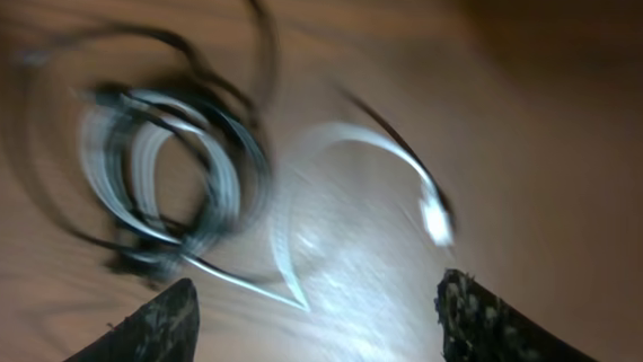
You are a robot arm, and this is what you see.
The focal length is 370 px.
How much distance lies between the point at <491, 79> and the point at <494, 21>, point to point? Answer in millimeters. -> 25 mm
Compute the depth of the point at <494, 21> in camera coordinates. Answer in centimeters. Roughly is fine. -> 17 cm
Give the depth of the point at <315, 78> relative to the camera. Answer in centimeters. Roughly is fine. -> 19 cm
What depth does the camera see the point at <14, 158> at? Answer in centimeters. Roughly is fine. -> 26 cm
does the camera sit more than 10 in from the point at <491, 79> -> no
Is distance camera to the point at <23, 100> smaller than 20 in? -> yes
